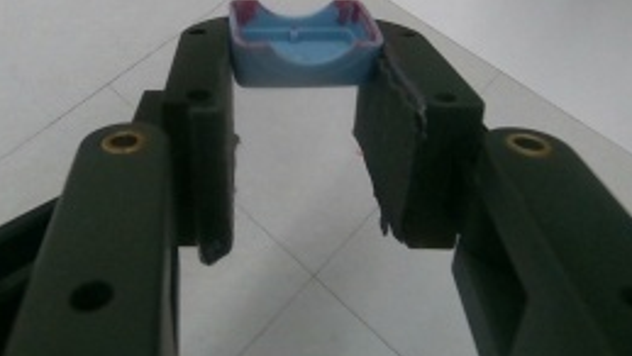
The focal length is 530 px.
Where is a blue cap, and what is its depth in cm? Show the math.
Pixel: (306, 45)
Endpoints: (306, 15), (306, 86)
Size in the image = 86 - 15 = 71 px
Actual size ≈ 1.1 cm
Distance = focal length × actual size / size in the image = 530 × 1.1 / 71 = 8.2 cm
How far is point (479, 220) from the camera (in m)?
0.077
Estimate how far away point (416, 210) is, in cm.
8.3
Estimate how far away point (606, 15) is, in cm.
19.2
